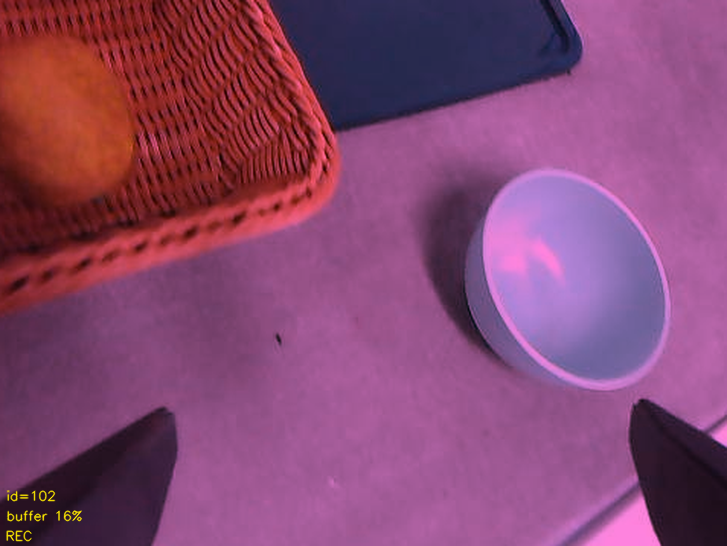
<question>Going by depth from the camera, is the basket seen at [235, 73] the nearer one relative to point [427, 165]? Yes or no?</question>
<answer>Yes</answer>
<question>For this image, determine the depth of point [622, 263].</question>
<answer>0.399 m</answer>
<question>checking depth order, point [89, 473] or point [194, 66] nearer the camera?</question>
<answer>Point [89, 473]</answer>
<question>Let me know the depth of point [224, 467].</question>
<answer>0.314 m</answer>
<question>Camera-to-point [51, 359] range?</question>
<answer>0.302 m</answer>
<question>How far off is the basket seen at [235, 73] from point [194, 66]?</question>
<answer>0.030 m</answer>
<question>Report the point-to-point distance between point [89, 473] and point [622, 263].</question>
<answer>0.356 m</answer>
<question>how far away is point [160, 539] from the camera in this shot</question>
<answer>0.295 m</answer>
